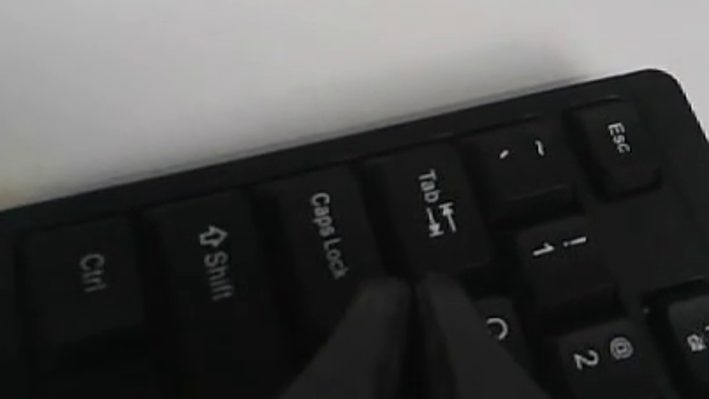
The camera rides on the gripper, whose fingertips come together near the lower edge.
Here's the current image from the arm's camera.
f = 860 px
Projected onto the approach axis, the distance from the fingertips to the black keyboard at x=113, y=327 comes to 15 mm.
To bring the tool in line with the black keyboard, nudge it left.
